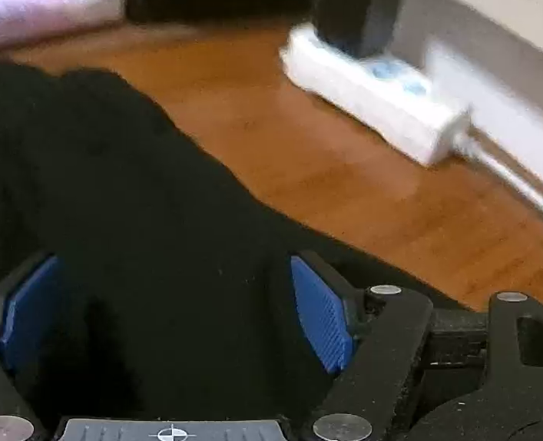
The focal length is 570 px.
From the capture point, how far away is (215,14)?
1.353 feet

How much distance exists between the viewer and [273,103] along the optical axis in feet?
1.151

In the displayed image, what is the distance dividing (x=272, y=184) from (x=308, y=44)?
114mm

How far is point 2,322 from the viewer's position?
0.085m

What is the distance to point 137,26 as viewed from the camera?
0.391 m

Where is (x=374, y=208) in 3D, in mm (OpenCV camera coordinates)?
(54, -5, 298)

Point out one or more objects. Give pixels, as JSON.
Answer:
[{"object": "garment", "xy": [48, 166]}]

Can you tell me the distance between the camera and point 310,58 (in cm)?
35.7

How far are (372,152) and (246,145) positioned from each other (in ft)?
0.248

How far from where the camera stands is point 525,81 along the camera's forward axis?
33.3 cm

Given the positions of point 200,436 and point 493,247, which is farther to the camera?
point 493,247

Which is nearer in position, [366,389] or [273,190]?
[366,389]

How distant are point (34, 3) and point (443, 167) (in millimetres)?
280

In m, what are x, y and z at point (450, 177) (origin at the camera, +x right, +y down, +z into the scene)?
(0.107, -0.022, 0.329)

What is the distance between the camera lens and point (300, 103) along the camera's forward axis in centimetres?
35.7

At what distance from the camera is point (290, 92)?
365mm

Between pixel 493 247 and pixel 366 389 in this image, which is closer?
pixel 366 389

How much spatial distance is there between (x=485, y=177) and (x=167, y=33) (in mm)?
240
